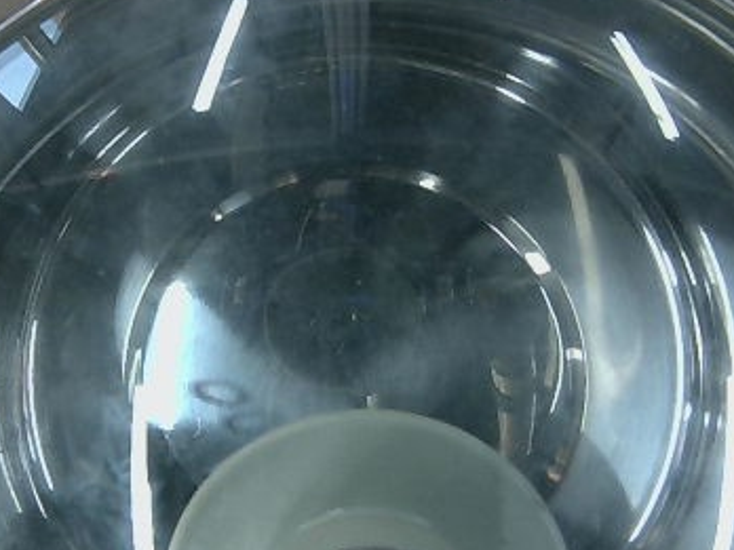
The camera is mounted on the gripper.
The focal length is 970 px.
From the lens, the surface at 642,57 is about 193 millimeters away.
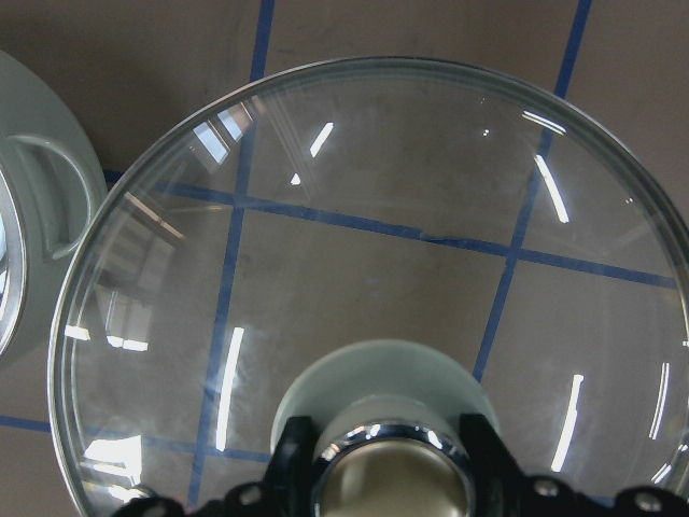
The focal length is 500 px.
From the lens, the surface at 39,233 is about 287 millimeters away.
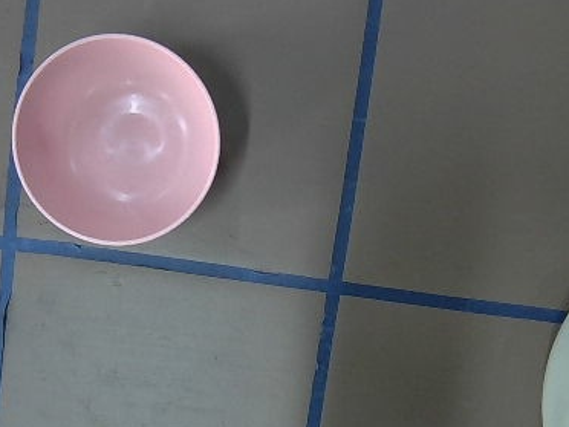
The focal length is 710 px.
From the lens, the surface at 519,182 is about 514 millimeters away.
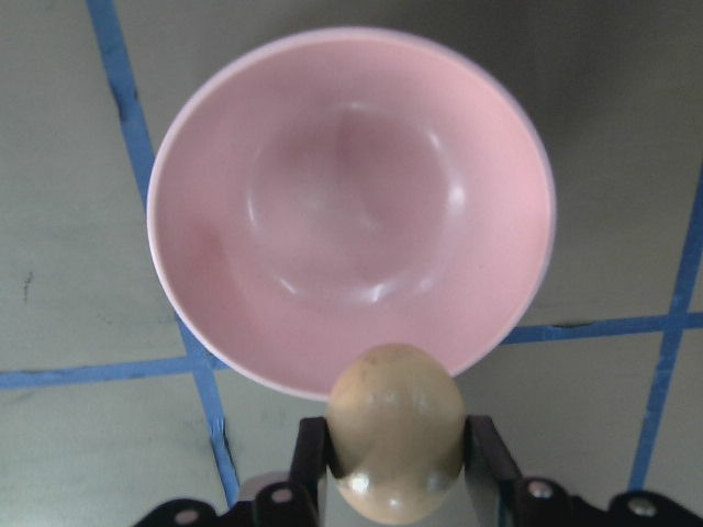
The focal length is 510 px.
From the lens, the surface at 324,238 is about 245 millimeters away.
